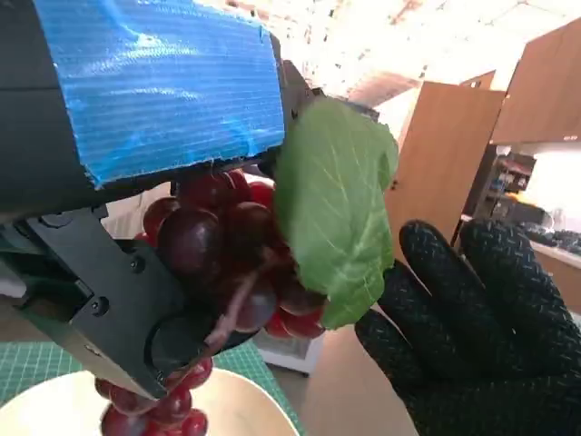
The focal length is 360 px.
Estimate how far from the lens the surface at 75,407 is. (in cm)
29
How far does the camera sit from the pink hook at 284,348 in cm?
No pink hook visible.
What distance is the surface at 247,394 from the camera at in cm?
35
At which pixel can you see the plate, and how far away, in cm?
228,403, 35 centimetres
